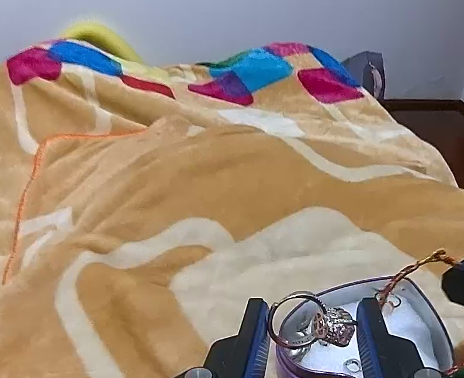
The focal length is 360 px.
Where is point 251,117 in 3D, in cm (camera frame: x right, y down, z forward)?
(3.1, -12.5, 62.1)

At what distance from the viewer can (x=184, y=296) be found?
0.768 ft

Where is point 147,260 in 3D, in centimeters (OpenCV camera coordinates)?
(-6.4, 5.1, 25.9)

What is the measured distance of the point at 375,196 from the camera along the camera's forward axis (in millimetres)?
318

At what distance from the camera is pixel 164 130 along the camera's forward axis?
41.6 centimetres

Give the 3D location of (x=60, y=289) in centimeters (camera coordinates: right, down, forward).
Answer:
(-12.8, 6.7, 23.3)

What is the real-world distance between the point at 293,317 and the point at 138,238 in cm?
13.8

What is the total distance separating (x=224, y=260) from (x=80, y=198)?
188 millimetres

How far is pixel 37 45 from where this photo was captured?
0.550 metres

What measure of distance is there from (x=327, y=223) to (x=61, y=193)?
296 mm

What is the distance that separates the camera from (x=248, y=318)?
111 millimetres

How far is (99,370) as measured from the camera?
18.4 cm

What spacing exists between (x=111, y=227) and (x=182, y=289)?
0.085m

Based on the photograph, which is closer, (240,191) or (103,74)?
(240,191)

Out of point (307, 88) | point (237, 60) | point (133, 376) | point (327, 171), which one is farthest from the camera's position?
point (237, 60)

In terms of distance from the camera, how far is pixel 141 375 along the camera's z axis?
0.184 metres

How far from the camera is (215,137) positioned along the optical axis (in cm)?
34.8

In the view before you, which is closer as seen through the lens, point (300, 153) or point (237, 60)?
point (300, 153)

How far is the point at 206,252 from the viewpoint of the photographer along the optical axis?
269 millimetres

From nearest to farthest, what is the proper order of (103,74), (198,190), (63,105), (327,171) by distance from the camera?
(198,190) → (327,171) → (63,105) → (103,74)

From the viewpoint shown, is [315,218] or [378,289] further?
[315,218]

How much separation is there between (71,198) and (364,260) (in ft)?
0.999

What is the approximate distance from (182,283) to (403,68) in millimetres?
1871
